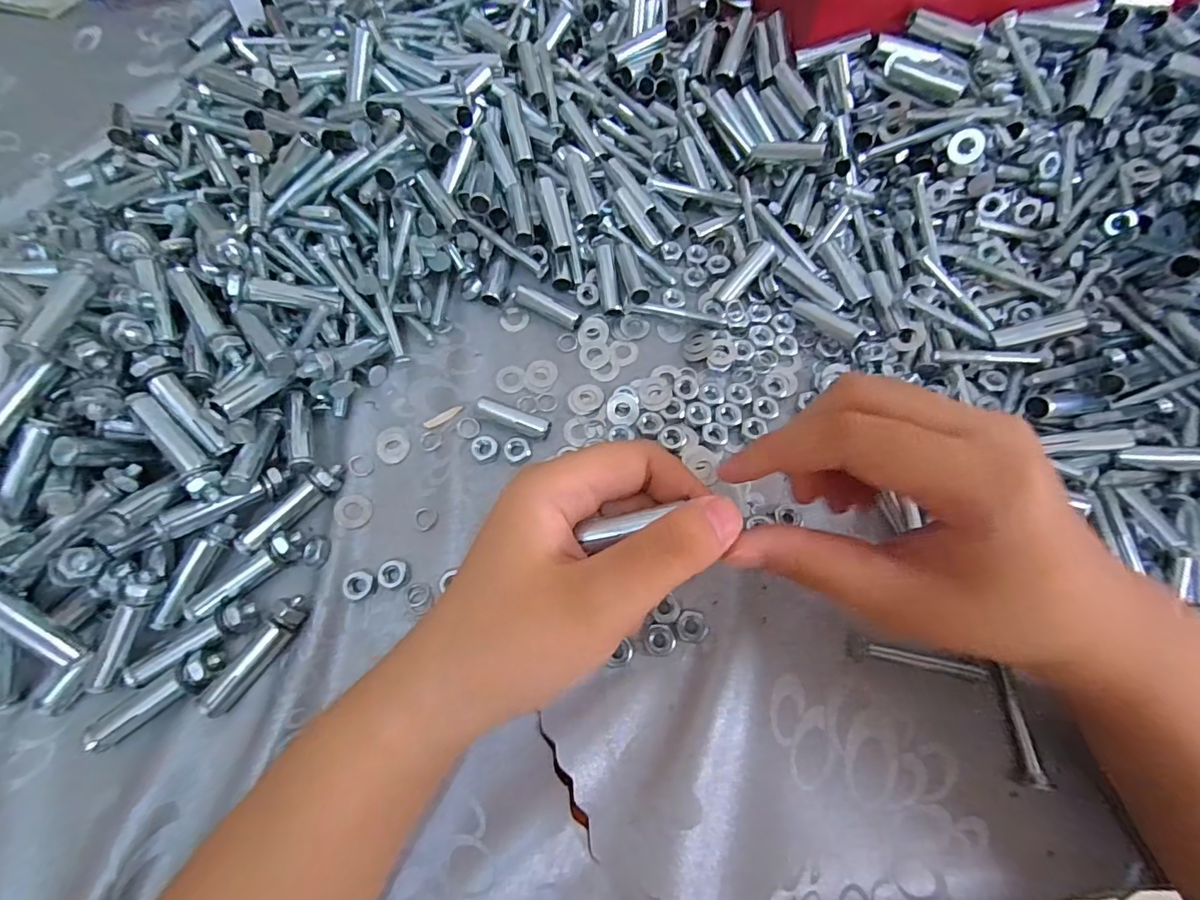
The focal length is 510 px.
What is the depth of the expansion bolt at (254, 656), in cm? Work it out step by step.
Endpoints: (304, 598), (206, 715)
True size ≈ 6.6 cm
Size in pixels = √((304 - 206)² + (715 - 598)²) = 153 px
Distance = focal length · true size / size in pixels = 510 · 6.6 / 153 = 22.0 cm
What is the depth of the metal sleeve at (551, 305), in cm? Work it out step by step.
Endpoints: (513, 290), (580, 323)
True size ≈ 4.1 cm
Size in pixels = √((580 - 513)² + (323 - 290)²) = 75 px
Distance = focal length · true size / size in pixels = 510 · 4.1 / 75 = 27.9 cm
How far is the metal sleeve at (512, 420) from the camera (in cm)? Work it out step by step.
Endpoints: (475, 404), (548, 432)
True size ≈ 4.0 cm
Size in pixels = √((548 - 475)² + (432 - 404)²) = 78 px
Distance = focal length · true size / size in pixels = 510 · 4.0 / 78 = 26.2 cm
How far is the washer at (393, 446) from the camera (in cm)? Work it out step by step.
Endpoints: (393, 427), (393, 464)
True size ≈ 1.9 cm
Size in pixels = 464 - 427 = 37 px
Distance = focal length · true size / size in pixels = 510 · 1.9 / 37 = 26.2 cm
